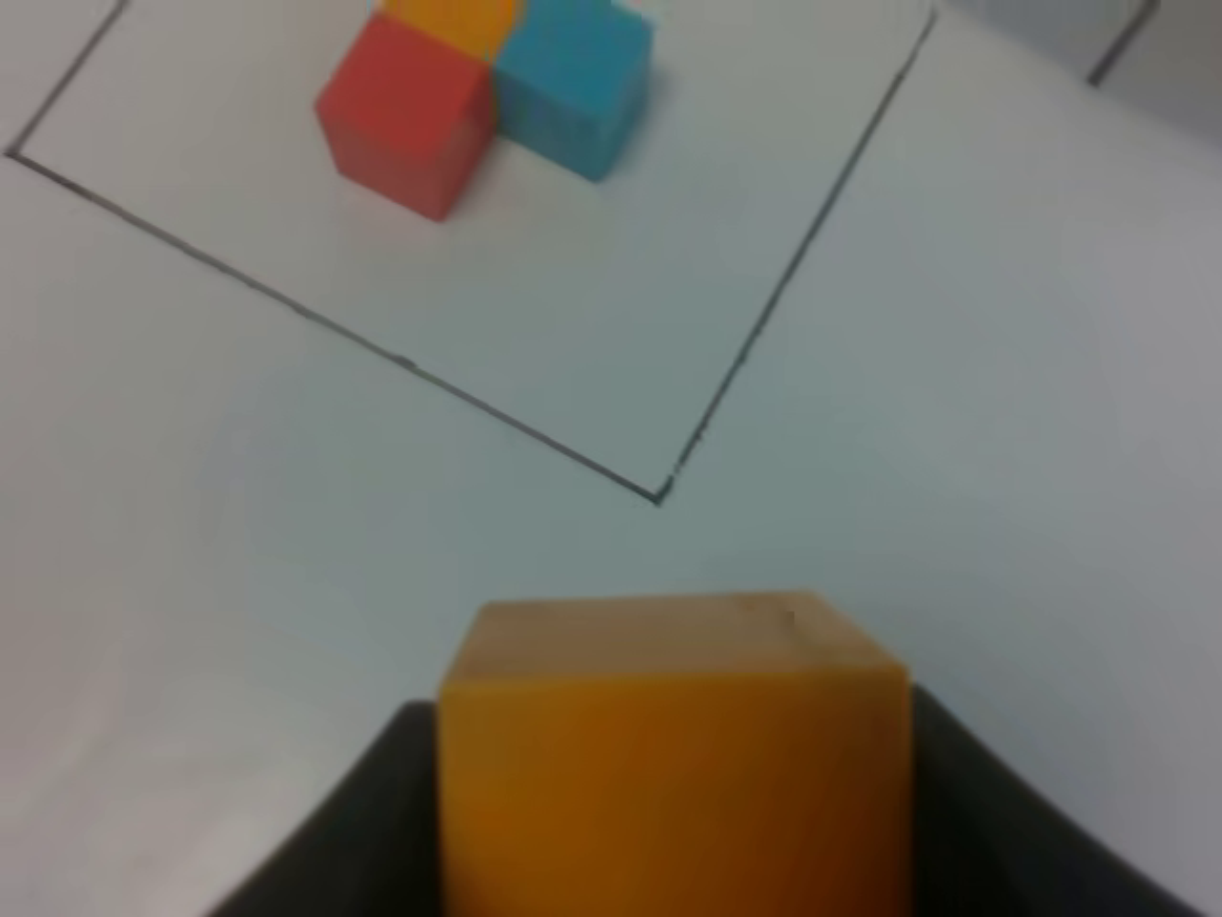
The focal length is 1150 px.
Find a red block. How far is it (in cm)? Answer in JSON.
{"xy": [405, 109], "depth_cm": 36.0}
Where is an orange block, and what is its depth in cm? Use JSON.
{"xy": [690, 755], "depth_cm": 10.2}
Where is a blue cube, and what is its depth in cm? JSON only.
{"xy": [569, 77], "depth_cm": 36.6}
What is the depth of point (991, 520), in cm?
37.9
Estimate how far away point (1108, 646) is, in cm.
36.9
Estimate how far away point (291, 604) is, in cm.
35.8
